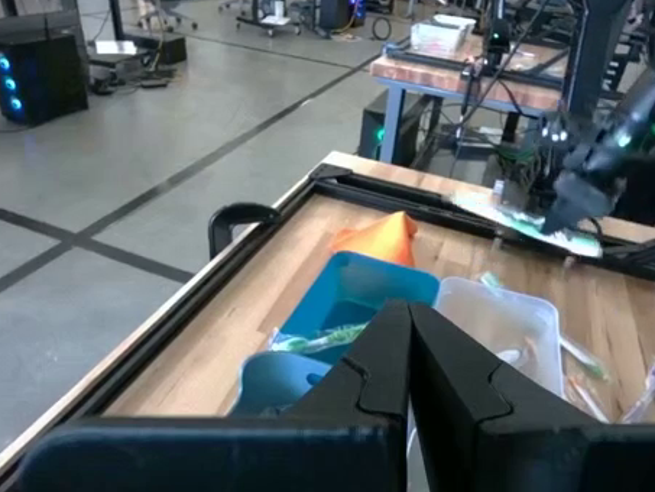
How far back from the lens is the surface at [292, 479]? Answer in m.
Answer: 0.04
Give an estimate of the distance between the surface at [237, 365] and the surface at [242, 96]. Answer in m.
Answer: 3.68
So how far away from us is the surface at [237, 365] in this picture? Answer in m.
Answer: 0.49
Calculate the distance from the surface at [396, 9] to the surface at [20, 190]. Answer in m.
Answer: 5.06
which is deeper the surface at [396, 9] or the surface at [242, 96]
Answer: surface at [396, 9]
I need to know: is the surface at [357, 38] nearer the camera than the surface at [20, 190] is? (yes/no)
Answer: No
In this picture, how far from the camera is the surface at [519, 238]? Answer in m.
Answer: 0.69
